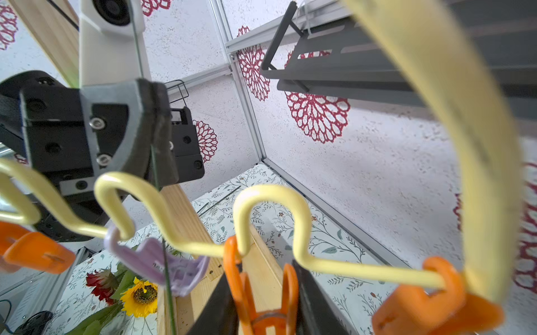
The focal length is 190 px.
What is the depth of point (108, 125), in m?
0.117
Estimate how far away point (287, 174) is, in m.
0.699
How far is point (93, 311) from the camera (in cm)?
46.4
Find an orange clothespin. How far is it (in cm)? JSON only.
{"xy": [280, 318], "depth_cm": 7.7}
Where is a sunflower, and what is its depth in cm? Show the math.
Location: (138, 298)
Endpoints: (138, 317), (139, 280)
Apparent size = sqrt((139 - 138)**2 + (317 - 280)**2) = 37 px
Real size ~ 7.9 cm
Depth = focal length * real size / apparent size = 190 * 7.9 / 37 = 40.6 cm
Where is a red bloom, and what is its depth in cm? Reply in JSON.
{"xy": [101, 279], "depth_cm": 45.1}
